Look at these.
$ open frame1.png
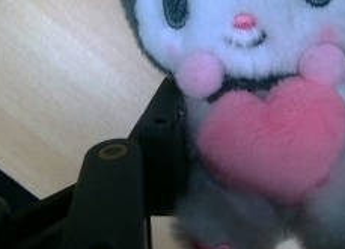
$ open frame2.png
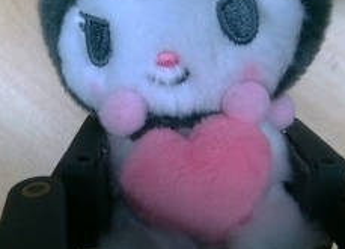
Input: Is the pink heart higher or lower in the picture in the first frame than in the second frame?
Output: Higher.
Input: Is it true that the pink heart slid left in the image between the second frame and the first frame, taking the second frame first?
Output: No.
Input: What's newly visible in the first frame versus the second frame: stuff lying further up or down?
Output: Down.
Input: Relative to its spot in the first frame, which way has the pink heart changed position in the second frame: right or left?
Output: Left.
